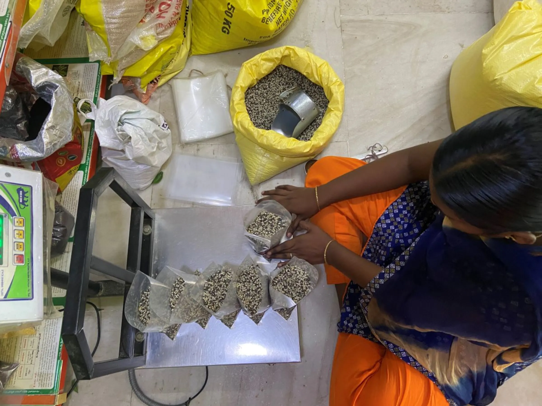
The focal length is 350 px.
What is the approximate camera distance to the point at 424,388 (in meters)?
0.79

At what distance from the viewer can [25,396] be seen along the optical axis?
1019 millimetres

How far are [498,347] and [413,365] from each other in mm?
264

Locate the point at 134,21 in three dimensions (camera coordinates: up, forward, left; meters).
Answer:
(0.51, 1.00, 0.39)

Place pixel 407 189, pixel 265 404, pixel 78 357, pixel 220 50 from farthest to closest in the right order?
pixel 220 50, pixel 265 404, pixel 407 189, pixel 78 357

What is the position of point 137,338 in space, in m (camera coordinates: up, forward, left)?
(-0.34, 0.90, 0.34)

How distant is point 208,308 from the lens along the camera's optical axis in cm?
84

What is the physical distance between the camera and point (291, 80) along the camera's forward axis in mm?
1244

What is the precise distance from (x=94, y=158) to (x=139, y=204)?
435mm

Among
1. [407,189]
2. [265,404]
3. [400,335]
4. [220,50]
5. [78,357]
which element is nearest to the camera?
[78,357]

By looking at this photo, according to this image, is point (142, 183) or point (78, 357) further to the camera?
point (142, 183)

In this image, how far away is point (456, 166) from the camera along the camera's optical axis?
47cm

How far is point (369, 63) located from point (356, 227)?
2.32 feet

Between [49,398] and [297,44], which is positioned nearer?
[49,398]

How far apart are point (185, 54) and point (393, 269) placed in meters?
1.04

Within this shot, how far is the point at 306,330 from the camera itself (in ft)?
3.76

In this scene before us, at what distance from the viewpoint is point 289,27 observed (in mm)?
1386

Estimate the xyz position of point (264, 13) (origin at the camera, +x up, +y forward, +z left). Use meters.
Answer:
(0.60, 1.13, 0.02)

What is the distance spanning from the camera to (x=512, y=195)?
419 mm

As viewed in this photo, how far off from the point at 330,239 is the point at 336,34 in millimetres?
882

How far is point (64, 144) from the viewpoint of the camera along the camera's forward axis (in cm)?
104

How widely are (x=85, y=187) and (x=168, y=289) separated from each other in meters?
0.35

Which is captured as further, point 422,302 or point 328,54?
point 328,54
